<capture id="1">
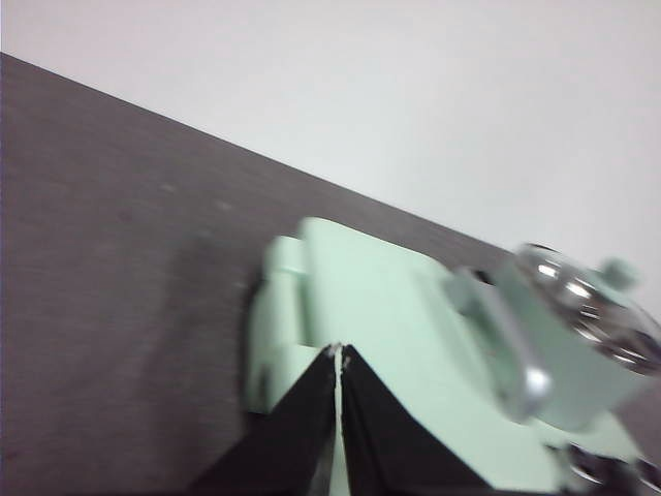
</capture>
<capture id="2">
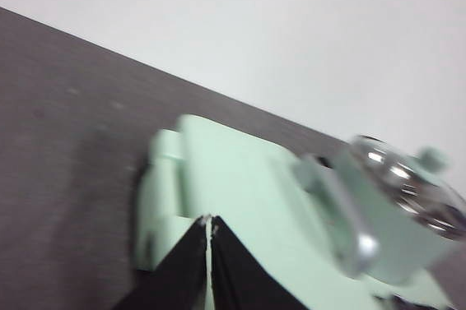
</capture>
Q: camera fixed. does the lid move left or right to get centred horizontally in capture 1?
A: Left
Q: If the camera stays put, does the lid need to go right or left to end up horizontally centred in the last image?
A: Left
